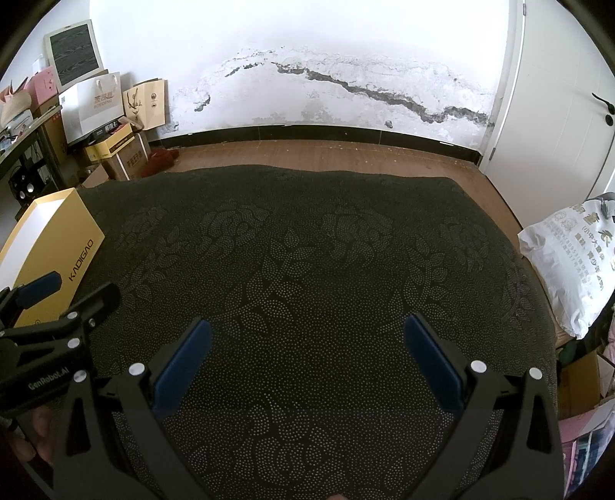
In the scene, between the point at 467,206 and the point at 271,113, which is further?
the point at 271,113

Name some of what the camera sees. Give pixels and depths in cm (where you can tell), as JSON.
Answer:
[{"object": "wooden floor", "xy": [327, 158], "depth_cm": 126.7}, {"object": "white printed bag", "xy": [569, 265]}]

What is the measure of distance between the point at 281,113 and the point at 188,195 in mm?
1226

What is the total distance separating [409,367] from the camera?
0.600ft

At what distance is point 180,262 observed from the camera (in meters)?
0.257

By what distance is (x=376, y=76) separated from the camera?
105.6 cm

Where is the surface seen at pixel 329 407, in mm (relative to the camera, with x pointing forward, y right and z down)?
(164, 17, 128)

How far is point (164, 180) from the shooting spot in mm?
377

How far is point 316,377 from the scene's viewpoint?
0.595ft

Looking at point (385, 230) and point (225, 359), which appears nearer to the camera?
point (225, 359)

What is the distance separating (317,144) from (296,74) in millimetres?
479

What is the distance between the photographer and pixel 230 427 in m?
0.149

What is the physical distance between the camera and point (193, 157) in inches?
52.29

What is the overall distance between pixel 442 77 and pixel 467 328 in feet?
5.035

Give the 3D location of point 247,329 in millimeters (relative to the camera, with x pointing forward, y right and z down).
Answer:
(209, -58, 73)

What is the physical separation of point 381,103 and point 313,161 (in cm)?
59.0

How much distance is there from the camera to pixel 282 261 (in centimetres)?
25.8

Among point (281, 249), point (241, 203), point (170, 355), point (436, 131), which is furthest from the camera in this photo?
point (436, 131)
